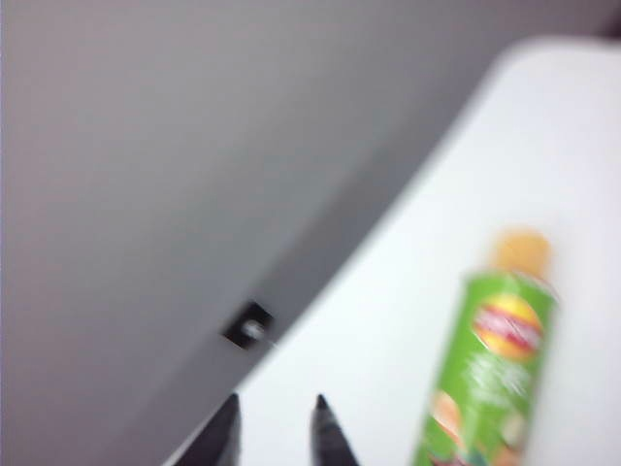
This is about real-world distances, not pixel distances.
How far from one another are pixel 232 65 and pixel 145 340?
0.467 m

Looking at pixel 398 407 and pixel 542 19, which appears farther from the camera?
pixel 542 19

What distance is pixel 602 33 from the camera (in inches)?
38.29

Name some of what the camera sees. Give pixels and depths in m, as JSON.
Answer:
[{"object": "fitting", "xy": [248, 327], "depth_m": 0.883}, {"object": "tub", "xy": [490, 378], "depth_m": 0.282}]

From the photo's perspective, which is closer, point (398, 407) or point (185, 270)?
point (398, 407)

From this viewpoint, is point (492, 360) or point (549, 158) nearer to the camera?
point (492, 360)

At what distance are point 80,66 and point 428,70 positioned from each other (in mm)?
671

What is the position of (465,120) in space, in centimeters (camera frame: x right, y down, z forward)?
(17.9, -13.9, 54.1)

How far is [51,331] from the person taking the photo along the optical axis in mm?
636

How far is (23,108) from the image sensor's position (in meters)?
0.523

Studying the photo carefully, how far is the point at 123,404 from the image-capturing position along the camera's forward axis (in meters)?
0.761

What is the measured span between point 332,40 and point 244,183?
0.288 metres

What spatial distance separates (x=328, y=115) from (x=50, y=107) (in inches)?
17.48

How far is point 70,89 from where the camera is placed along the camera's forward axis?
54.6cm

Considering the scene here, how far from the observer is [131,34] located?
56.6 cm

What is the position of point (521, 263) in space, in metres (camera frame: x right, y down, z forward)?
(0.163, 0.024, 0.356)

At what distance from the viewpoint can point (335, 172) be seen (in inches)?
34.57

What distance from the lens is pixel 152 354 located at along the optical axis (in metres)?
0.764
